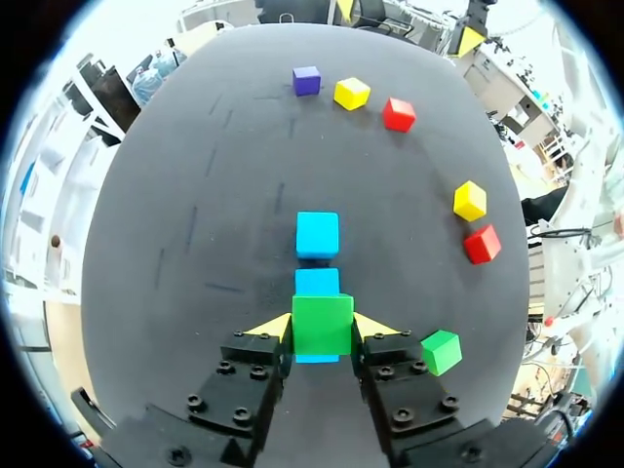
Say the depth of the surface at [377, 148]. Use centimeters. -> 20.9
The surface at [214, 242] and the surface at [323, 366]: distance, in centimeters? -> 14.6
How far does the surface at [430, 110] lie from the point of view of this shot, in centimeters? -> 24.4
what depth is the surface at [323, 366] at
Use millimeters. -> 152
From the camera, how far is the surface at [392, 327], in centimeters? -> 16.4
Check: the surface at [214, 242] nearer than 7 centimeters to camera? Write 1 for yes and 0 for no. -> 0
